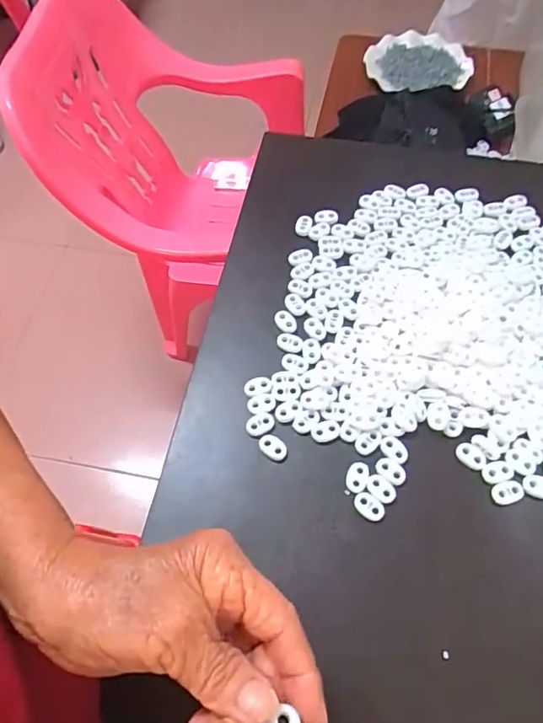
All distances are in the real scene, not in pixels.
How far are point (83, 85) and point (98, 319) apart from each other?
2.946 feet

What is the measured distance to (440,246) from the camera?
0.476 metres

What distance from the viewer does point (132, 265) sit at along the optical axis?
1.519 metres

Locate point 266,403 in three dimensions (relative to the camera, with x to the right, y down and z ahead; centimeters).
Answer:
(-0.4, 3.3, 41.0)

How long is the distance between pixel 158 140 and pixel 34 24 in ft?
1.000

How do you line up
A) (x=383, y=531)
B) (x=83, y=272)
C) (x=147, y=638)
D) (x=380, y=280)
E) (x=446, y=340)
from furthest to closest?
(x=83, y=272) → (x=380, y=280) → (x=446, y=340) → (x=383, y=531) → (x=147, y=638)

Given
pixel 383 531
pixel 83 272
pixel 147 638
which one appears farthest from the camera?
pixel 83 272

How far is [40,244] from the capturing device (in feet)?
5.169

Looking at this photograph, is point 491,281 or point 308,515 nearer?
point 308,515

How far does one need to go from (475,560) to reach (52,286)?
5.256 ft

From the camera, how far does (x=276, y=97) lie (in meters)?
1.118

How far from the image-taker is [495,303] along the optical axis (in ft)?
1.401

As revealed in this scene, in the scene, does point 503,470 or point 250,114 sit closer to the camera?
point 503,470

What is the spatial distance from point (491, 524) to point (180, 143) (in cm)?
113.8

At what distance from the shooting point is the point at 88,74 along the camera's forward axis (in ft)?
3.187

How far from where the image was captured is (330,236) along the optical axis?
49.1 centimetres

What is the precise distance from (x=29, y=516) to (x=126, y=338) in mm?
1554

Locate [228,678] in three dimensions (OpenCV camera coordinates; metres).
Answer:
(-0.018, 0.132, 0.214)

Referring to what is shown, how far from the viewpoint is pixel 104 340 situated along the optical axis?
1743mm

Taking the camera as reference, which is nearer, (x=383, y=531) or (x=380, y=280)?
(x=383, y=531)

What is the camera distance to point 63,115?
88.6cm

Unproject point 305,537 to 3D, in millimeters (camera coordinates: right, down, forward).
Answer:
(24, 125, 365)

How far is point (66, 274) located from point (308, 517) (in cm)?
146.5
